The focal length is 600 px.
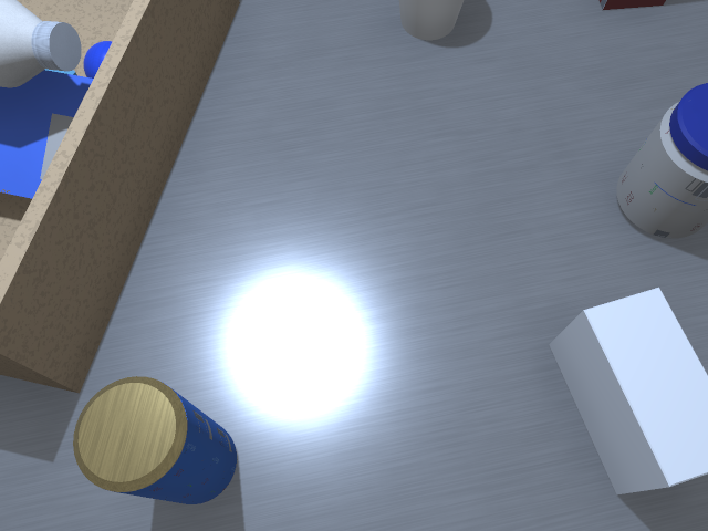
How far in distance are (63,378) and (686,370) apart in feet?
1.270

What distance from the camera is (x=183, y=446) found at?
27.9 centimetres

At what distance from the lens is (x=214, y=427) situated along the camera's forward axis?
0.348m

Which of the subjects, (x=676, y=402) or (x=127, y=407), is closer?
(x=127, y=407)

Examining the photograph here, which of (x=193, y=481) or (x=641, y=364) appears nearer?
(x=193, y=481)

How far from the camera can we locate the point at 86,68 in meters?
0.493

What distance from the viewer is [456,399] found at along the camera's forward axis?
416 mm

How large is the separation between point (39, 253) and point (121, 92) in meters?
0.122

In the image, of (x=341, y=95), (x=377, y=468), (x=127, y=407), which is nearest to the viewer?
(x=127, y=407)

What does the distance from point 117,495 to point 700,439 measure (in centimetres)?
35.5

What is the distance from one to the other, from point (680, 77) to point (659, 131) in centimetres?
16.3

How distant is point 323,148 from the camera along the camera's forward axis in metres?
0.502

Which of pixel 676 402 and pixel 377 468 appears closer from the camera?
pixel 676 402

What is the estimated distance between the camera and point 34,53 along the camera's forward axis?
381 millimetres

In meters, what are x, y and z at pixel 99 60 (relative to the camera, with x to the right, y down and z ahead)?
(-0.207, -0.166, 0.487)

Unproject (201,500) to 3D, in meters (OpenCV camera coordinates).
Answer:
(-0.094, 0.146, 0.373)

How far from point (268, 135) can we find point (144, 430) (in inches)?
11.69

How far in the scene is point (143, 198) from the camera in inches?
17.97

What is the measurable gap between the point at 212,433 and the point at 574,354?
0.233 meters

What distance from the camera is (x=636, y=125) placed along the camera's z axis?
20.02 inches

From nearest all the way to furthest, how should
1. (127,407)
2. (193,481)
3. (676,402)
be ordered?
(127,407), (193,481), (676,402)

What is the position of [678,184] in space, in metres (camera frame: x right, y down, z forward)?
(0.219, -0.055, 0.405)

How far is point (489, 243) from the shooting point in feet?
1.524
